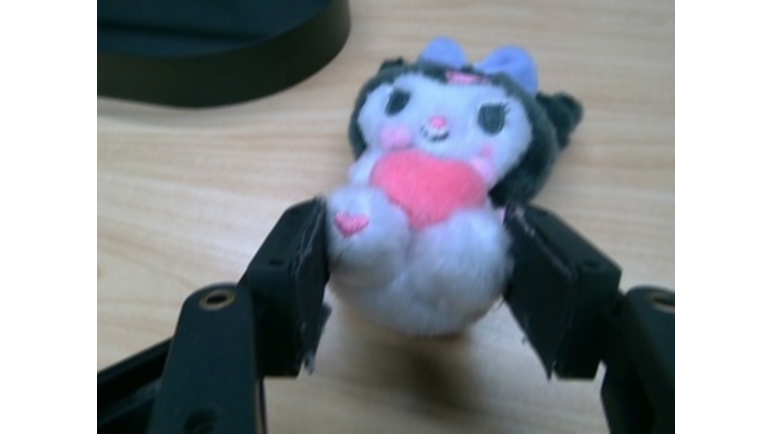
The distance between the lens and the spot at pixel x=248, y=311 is 6 cm.
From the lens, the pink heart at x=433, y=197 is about 9 cm away.
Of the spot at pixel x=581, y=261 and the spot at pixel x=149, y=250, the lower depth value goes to the spot at pixel x=581, y=261.
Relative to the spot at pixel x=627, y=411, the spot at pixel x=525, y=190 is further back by 6 cm.
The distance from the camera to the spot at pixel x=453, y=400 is 12 cm.
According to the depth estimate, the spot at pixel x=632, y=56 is 22 cm from the camera.
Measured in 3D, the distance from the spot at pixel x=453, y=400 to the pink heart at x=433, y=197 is 7 cm.
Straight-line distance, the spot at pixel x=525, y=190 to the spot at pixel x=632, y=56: 16 cm.
